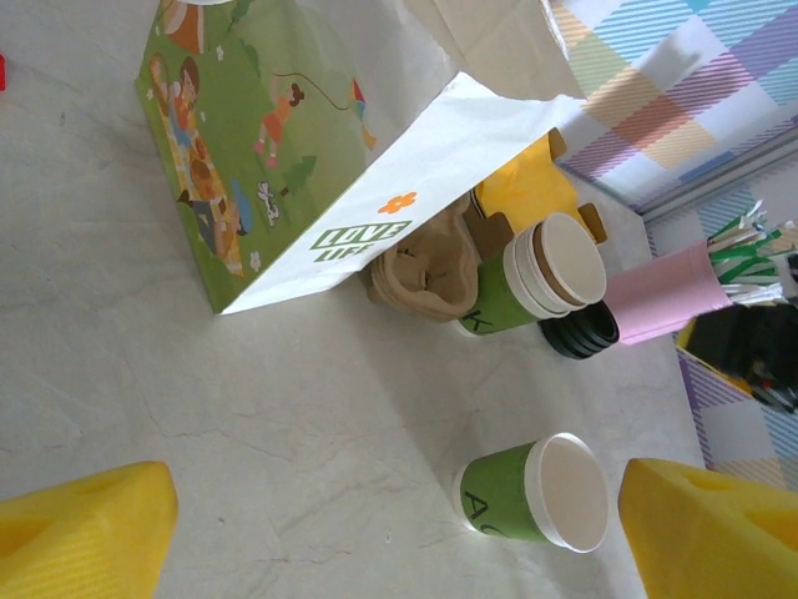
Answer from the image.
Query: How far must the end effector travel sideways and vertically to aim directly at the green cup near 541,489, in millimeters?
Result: 109 to the right, 207 down
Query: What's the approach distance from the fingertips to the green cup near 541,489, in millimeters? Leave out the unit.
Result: 191
